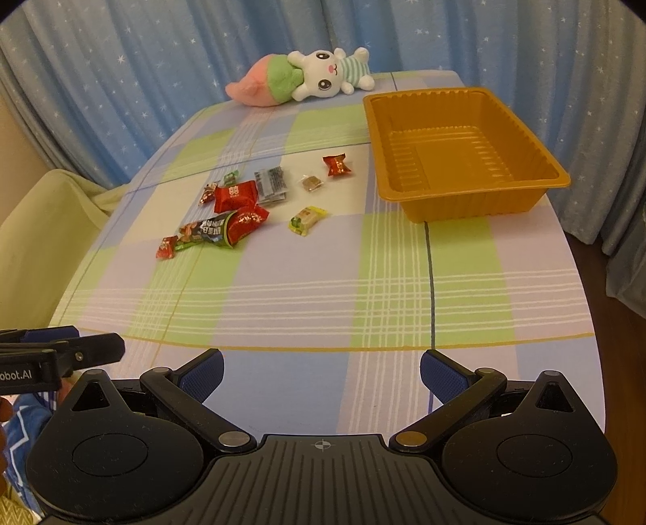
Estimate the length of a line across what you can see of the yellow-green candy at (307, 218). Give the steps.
Real span ≈ 4.2 cm
Edges: (293, 232), (318, 208)
Span in the image = sqrt((318 - 293)^2 + (232 - 208)^2) = 35 px
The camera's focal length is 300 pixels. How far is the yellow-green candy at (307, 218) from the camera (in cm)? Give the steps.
Distance = focal length * real span / span in the image = 300 * 4.2 / 35 = 36.0 cm
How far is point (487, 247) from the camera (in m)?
0.29
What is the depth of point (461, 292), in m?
0.27
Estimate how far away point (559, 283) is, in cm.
23.6
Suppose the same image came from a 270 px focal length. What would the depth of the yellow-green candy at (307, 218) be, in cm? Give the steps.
Distance = focal length * real span / span in the image = 270 * 4.2 / 35 = 32.4 cm
